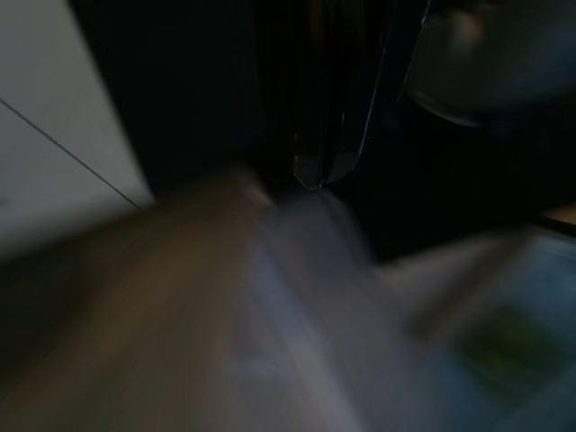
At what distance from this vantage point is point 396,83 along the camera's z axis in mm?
69

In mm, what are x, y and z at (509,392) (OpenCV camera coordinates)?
(505, 389, 796)

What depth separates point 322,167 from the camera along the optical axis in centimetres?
9.2

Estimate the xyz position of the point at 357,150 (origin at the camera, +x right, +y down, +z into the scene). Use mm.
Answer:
(17, -17, 84)

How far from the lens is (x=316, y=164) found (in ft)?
0.295

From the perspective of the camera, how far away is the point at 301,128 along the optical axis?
7.7 centimetres

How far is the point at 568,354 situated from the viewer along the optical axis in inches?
30.55

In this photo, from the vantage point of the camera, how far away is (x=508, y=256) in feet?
2.699

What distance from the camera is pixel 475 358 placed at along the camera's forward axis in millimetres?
836

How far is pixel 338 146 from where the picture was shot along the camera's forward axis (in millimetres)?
83

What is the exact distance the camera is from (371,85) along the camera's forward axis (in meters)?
0.068

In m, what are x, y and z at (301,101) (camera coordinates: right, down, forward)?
(0.003, -0.024, 0.071)
